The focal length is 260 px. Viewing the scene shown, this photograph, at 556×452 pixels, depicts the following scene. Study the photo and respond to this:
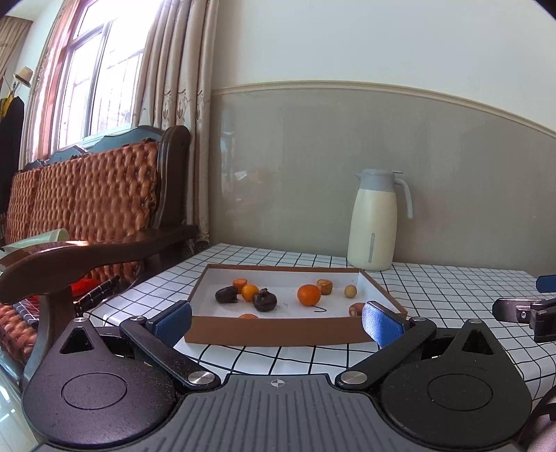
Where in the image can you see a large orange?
(309, 295)

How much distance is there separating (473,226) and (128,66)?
176.3cm

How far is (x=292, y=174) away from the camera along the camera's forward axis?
2.680ft

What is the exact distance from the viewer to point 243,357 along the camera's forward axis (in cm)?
31.7

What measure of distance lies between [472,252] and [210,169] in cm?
96.5

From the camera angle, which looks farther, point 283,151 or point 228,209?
point 228,209

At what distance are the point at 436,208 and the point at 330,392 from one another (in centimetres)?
83.8

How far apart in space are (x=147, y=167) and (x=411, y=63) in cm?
94.7

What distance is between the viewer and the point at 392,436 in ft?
0.127

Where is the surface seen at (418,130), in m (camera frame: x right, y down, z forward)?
(0.446, -0.347, 0.684)

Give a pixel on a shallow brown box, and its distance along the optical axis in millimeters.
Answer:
[278,335], 339 millimeters

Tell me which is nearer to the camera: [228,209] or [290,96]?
[290,96]

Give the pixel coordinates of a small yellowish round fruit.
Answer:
[350, 291]

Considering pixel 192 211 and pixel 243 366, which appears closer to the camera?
pixel 243 366

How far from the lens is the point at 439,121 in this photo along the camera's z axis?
65.8cm

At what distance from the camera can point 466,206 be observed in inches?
27.00

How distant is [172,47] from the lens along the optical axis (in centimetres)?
72.8

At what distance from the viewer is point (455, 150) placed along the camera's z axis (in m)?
0.663

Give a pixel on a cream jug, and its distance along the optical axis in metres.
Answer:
[373,222], 0.645 metres

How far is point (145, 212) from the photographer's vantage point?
72.0 centimetres

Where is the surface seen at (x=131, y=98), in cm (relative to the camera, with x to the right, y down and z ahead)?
(-75.6, -73.2, 103.9)
